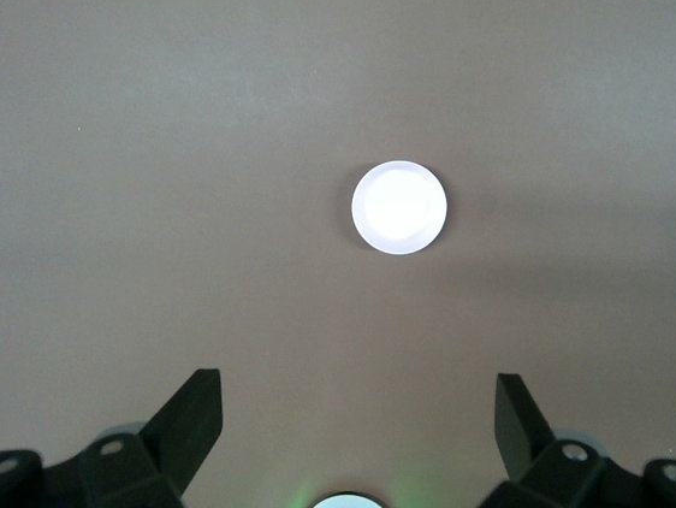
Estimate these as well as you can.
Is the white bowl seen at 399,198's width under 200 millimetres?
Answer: yep
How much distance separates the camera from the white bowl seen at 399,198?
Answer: Around 631 millimetres.
